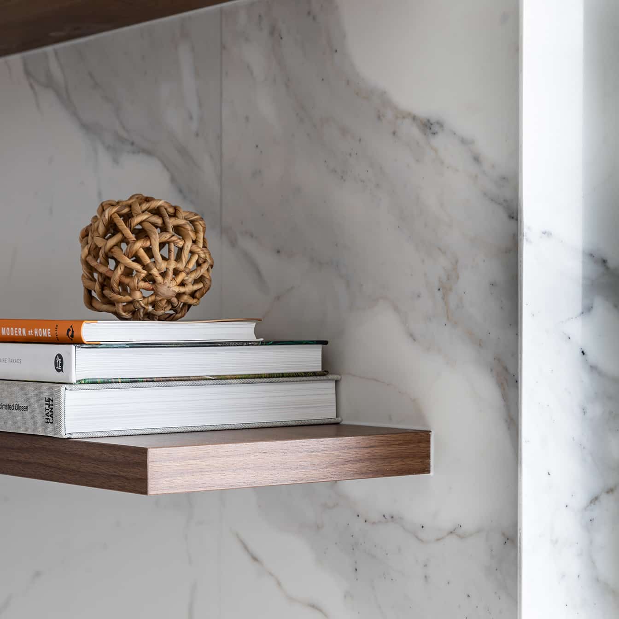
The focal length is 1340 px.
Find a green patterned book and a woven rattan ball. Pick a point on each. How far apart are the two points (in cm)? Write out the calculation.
Green patterned book: at (207, 379), depth ≈ 111.1 cm
Woven rattan ball: at (145, 259), depth ≈ 112.2 cm
Offset in the image plane ≈ 11.3 cm
Depth offset = 112.2 - 111.1 = 1.1 cm
Straight-line distance = √(offset in the image plane² + depth offset²) = √(11.3² + 1.1²) = 11.4 cm
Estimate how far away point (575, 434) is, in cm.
110.6
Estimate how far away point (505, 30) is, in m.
1.110
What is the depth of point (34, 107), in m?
1.490
